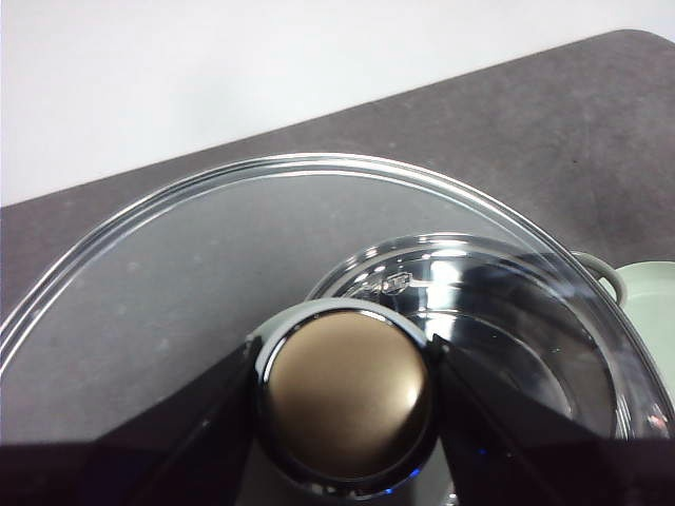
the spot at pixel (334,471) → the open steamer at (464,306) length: 9.5 cm
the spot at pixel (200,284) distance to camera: 18.6 cm
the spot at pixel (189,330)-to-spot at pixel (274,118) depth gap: 59.3 cm
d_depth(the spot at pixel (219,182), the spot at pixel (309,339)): 7.8 cm
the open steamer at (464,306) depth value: 17.9 cm
